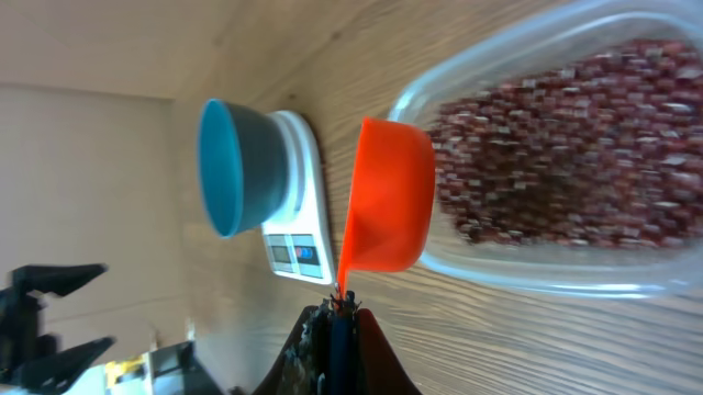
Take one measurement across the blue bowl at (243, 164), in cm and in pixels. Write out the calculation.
Actual size ~ 13.5 cm
Opposite edges: (237, 105), (248, 228)
Size in the image = sqrt((248 - 237)**2 + (228 - 105)**2) = 123 px
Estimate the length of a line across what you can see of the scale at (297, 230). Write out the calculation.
Actual size ~ 21.6 cm
Opposite edges: (281, 110), (301, 279)
Size in the image = sqrt((301 - 281)**2 + (279 - 110)**2) = 170 px
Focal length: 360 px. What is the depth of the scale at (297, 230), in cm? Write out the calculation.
Distance from the camera = focal length * actual size / size in the image = 360 * 21.6 / 170 = 45.7 cm
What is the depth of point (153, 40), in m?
0.717
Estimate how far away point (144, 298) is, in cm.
106.2
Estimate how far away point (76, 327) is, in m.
0.957
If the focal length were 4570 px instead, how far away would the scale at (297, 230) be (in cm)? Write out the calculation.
Distance from the camera = focal length * actual size / size in the image = 4570 * 21.6 / 170 = 580.7 cm
